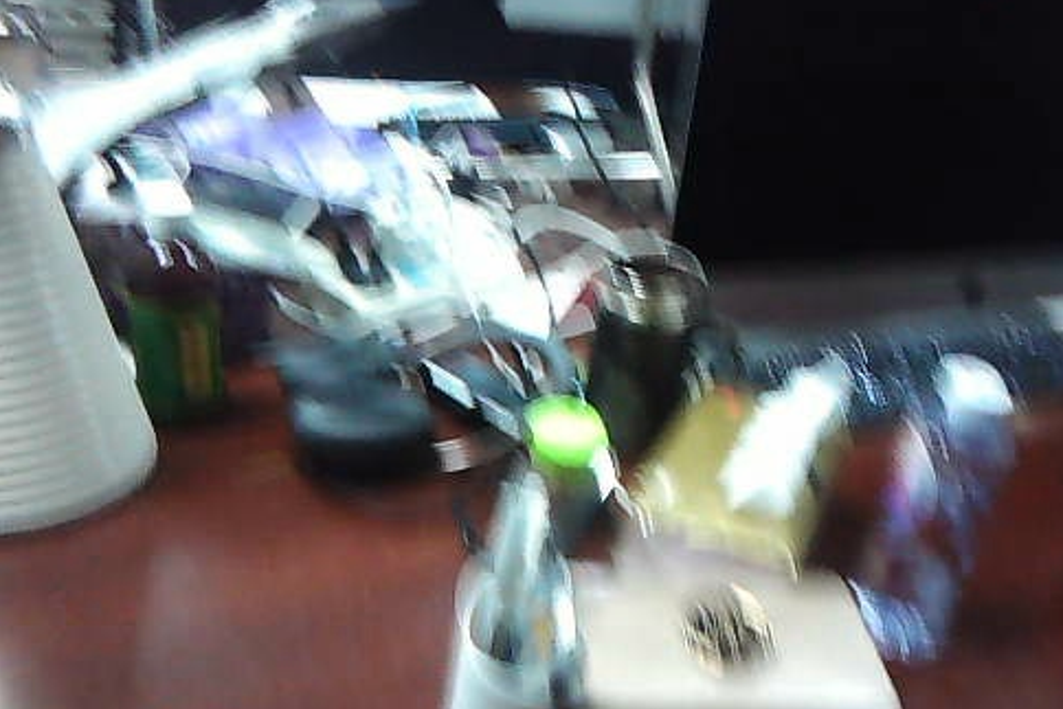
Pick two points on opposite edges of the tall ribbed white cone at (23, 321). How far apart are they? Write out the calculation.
Actual span ≈ 23.2 cm
Edges: (23, 145), (23, 530)
Span in pixels = 530 - 145 = 385 px
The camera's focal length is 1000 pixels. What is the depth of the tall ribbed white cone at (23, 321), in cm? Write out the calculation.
Distance = focal length × actual span / span in pixels = 1000 × 23.2 / 385 = 60.3 cm
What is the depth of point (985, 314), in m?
0.935
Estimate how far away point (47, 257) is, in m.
0.601
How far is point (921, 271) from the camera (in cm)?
87.7
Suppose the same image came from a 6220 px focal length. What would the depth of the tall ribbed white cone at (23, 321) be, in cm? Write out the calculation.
Distance = focal length × actual span / span in pixels = 6220 × 23.2 / 385 = 374.8 cm
